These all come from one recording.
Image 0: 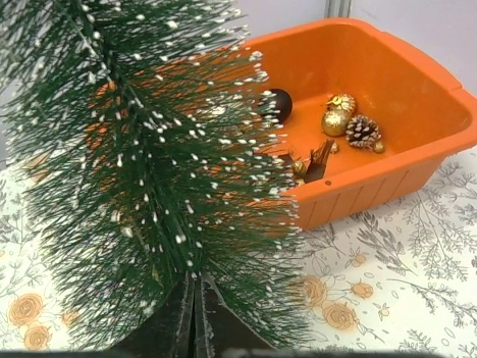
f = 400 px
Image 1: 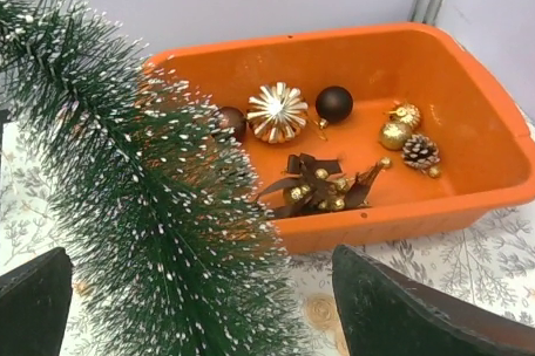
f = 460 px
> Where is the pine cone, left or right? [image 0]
right
